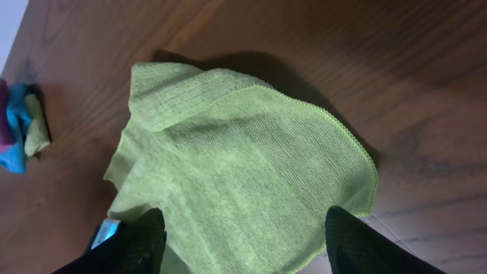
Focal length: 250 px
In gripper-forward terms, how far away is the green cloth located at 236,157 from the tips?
About 13.9 cm
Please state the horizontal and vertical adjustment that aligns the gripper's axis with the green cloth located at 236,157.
0.6 cm left, then 4.8 cm down
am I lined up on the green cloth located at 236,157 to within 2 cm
No
